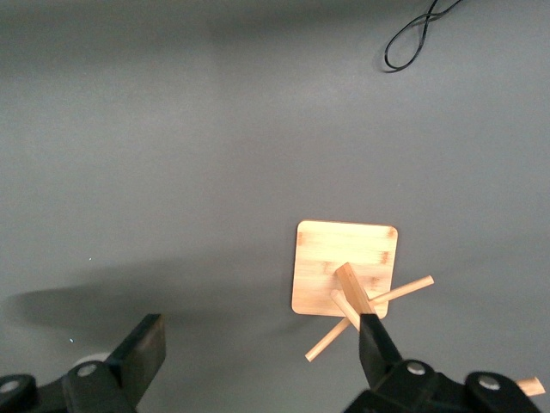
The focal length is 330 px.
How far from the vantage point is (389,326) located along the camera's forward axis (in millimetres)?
578

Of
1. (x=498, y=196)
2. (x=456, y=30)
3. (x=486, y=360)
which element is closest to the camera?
(x=456, y=30)

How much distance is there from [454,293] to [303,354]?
281 millimetres

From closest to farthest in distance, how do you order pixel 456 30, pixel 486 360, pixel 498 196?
pixel 456 30, pixel 498 196, pixel 486 360

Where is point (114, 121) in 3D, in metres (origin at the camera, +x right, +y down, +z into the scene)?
(-0.260, -0.137, 0.528)

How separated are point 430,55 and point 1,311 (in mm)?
842

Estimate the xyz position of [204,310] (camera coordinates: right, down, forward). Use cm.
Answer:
(-12.8, 17.9, 58.0)

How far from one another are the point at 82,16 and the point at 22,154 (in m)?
0.239

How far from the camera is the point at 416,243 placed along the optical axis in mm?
551

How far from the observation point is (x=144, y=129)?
20.81 inches

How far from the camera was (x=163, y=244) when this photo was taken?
0.561 metres

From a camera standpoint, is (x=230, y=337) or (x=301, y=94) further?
(x=230, y=337)

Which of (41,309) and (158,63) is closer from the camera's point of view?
(158,63)

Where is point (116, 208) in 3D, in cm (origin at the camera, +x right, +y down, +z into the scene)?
(-26.8, 0.1, 55.2)

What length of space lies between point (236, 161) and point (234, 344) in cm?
32.3

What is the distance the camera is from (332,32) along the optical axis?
0.498 m

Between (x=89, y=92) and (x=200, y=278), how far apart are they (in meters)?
0.348

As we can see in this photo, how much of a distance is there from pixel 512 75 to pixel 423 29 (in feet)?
0.506

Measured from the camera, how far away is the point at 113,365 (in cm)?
11.5

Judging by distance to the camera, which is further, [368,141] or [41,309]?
[41,309]

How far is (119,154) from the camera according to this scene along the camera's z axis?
0.537m

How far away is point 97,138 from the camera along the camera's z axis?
53.3cm

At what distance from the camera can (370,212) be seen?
54.4cm
